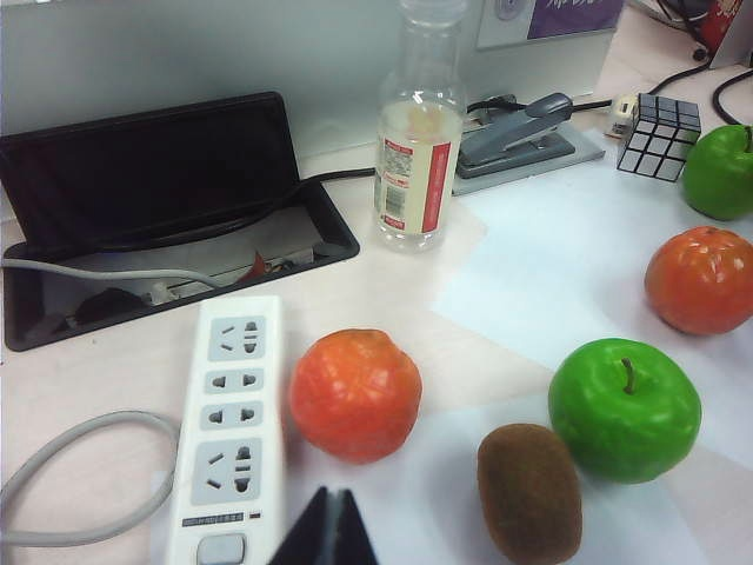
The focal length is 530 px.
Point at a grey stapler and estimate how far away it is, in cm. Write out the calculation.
Location: (521, 138)
Edge pixels: (508, 113), (521, 164)
Apparent size = sqrt((521 - 508)**2 + (164 - 113)**2) = 53 px
True size ~ 5.1 cm
Distance = focal length * true size / apparent size = 530 * 5.1 / 53 = 51.0 cm
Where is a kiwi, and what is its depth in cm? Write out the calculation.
Location: (530, 491)
Edge pixels: (483, 504), (578, 485)
Apparent size = sqrt((578 - 483)**2 + (504 - 485)**2) = 97 px
True size ~ 4.9 cm
Distance = focal length * true size / apparent size = 530 * 4.9 / 97 = 26.8 cm
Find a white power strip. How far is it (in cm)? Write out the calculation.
Location: (228, 505)
Edge pixels: (181, 430), (280, 430)
Apparent size = 280 - 181 = 99 px
True size ~ 5.4 cm
Distance = focal length * true size / apparent size = 530 * 5.4 / 99 = 28.9 cm
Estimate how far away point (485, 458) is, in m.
0.288
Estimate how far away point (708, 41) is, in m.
0.739
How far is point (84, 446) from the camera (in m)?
0.323
